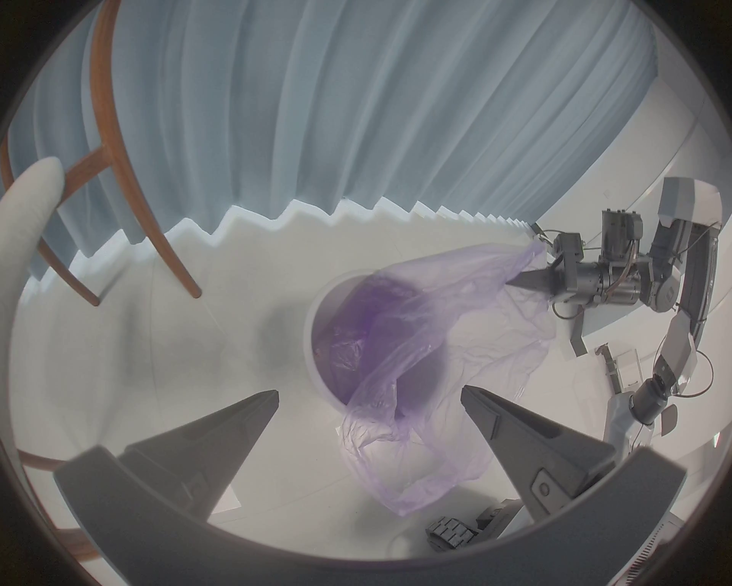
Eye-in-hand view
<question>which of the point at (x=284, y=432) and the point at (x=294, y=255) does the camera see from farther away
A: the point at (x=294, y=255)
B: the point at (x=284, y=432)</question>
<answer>A</answer>
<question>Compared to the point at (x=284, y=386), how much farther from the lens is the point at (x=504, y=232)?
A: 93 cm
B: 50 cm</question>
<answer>A</answer>
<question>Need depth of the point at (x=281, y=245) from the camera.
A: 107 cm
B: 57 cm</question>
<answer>B</answer>
